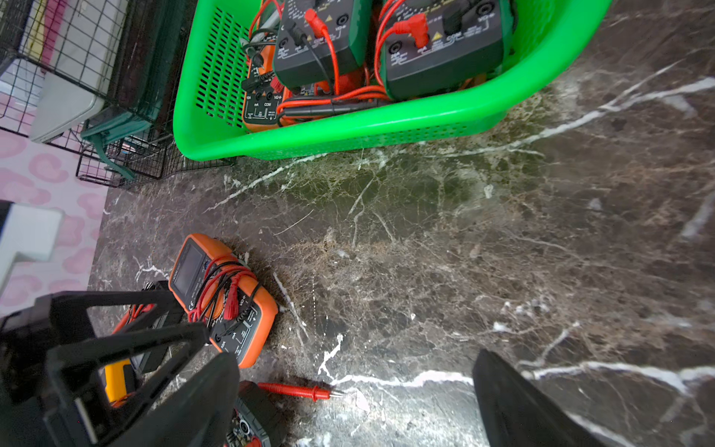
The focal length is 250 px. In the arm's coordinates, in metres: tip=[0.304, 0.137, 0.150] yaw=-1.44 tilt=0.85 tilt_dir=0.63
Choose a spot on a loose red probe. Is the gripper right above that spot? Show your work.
Loose red probe: at (298, 390)
Spot straight below the gripper: (432, 328)
Gap right in the image ~ -0.136 m
Gap up in the image ~ -0.063 m
Image right, in the arm's axes = (cos(yaw), sin(yaw)) = (cos(-1.44), sin(-1.44)) = (0.130, -0.991)
Image up, in the arm's axes = (-sin(yaw), cos(yaw)) = (0.991, 0.130)
Move = gap right * image right + gap up * image up = -0.136 * (0.130, -0.991) + (-0.063) * (0.991, 0.130) = (-0.080, 0.127) m
New position = tip + move = (0.304, 0.137) + (-0.080, 0.127) = (0.224, 0.264) m
Distance to move = sqrt((-0.080)**2 + 0.127**2) = 0.150 m
Lined up (within 0.02 m)? 0.150 >= 0.02, so no
